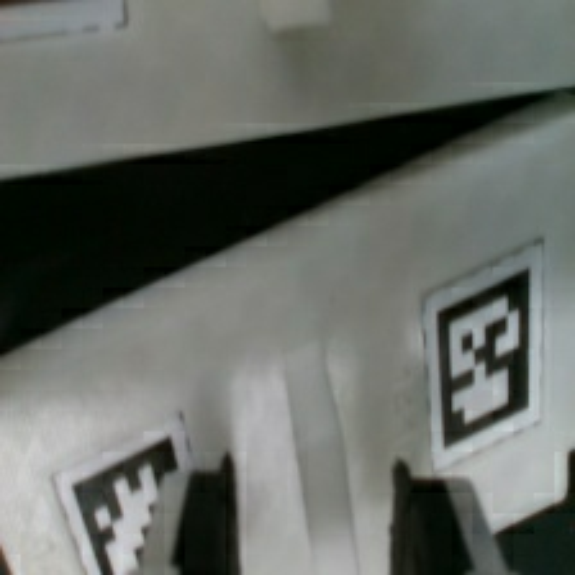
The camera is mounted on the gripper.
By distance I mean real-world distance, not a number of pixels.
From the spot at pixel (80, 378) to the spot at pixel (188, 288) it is 0.022 m.
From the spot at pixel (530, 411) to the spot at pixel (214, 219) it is 0.079 m.
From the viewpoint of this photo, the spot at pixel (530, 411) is 0.098 m away.
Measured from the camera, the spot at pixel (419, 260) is 0.078 m away.
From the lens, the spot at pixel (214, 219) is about 0.084 m away.
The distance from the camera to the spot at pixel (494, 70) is 0.072 m.
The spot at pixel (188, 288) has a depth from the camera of 0.080 m.
